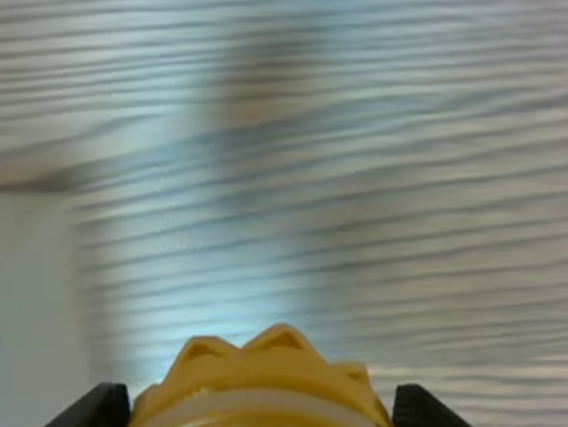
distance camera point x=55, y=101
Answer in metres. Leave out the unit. 0.182
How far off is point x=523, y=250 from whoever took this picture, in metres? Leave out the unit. 0.209
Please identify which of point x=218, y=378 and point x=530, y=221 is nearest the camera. point x=218, y=378
